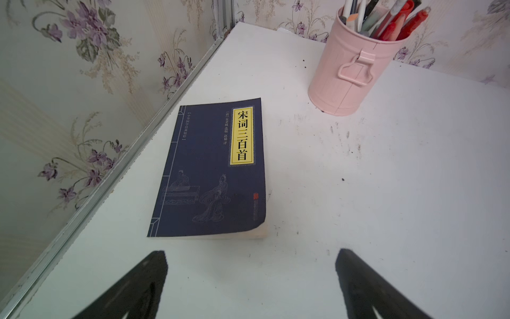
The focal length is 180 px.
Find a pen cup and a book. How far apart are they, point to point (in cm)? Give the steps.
Pen cup: pixel (348, 69), depth ≈ 23.2 cm
Book: pixel (215, 165), depth ≈ 23.0 cm
Offset in the image plane ≈ 20.7 cm
Depth offset = 23.2 - 23.0 = 0.2 cm
Distance = sqrt(offset in the image plane^2 + depth offset^2) = sqrt(20.7^2 + 0.2^2) = 20.7 cm
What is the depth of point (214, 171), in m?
0.23
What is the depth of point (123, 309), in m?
0.07
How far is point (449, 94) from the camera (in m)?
0.34
